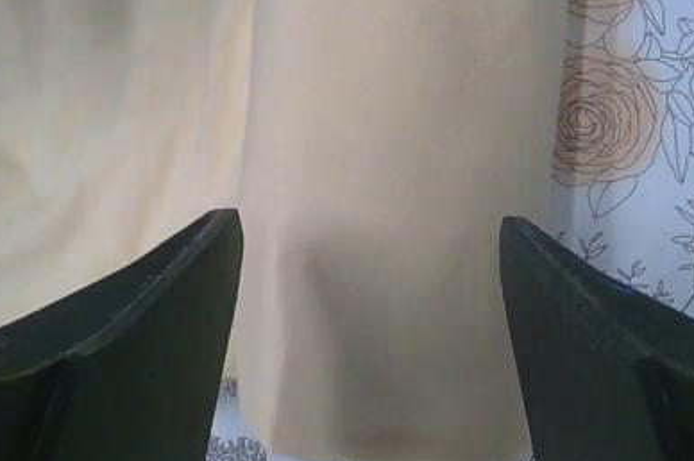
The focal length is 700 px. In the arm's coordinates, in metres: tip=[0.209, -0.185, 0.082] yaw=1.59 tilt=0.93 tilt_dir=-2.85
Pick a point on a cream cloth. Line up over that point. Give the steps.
Cream cloth: pixel (160, 27)
Spot straight below the gripper: (413, 216)
Error right in the picture ≈ -0.100 m
Error up in the picture ≈ 0.060 m
Picture right, in the arm's axes = (cos(yaw), sin(yaw)) = (cos(1.59), sin(1.59)) = (-0.019, 1.000)
Picture up, in the arm's axes = (-sin(yaw), cos(yaw)) = (-1.000, -0.019)
Move = error right × picture right + error up × picture up = -0.100 × (-0.019, 1.000) + 0.060 × (-1.000, -0.019) = (-0.058, -0.101) m
New position = tip + move = (0.209, -0.185) + (-0.058, -0.101) = (0.151, -0.286) m
Distance to move = √((-0.058)² + (-0.101)²) = 0.116 m
Lined up to begin with (within 0.02 m)? 0.116 ≥ 0.02, so no
